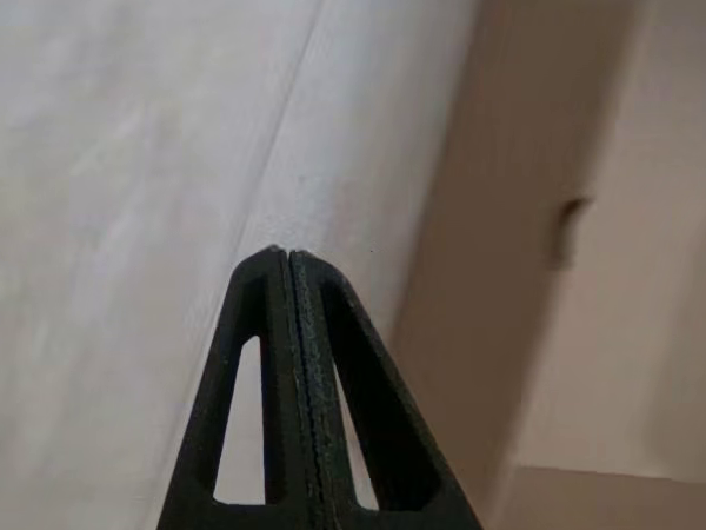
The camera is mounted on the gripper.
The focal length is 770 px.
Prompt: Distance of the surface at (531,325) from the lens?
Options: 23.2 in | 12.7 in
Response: 12.7 in

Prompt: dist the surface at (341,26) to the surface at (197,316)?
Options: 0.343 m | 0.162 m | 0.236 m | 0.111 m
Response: 0.162 m

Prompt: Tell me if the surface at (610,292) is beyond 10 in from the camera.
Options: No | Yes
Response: Yes

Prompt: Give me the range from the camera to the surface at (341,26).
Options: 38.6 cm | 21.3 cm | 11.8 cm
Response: 38.6 cm

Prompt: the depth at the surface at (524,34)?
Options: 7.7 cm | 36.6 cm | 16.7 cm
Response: 36.6 cm

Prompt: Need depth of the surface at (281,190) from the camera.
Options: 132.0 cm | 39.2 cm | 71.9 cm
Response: 39.2 cm

